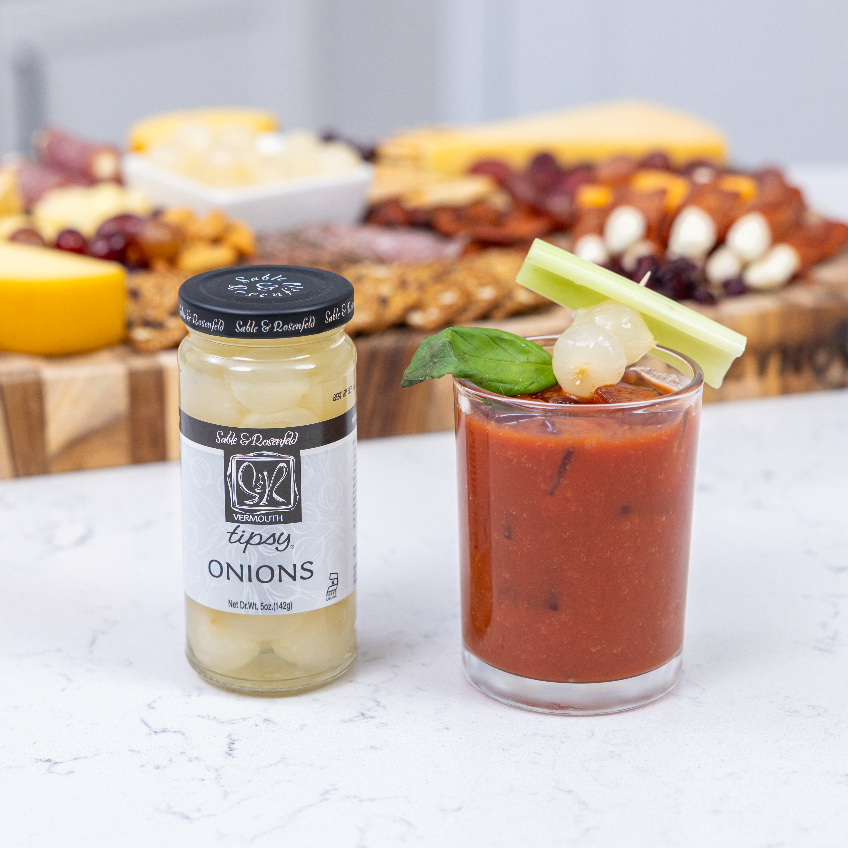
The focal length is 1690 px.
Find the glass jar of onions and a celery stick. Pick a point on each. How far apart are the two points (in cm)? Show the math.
Glass jar of onions: at (271, 476), depth ≈ 50.2 cm
Celery stick: at (650, 304), depth ≈ 50.9 cm
Difference across the image ≈ 12.5 cm
Depth difference = 50.9 - 50.2 = 0.7 cm
Distance = √(difference across the image² + depth difference²) = √(12.5² + 0.7²) = 12.5 cm
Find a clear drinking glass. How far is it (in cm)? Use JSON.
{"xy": [576, 542], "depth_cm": 50.5}
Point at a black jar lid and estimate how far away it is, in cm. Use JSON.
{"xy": [266, 301], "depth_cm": 49.6}
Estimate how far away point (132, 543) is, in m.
0.660
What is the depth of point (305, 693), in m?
0.542
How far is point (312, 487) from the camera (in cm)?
50.9
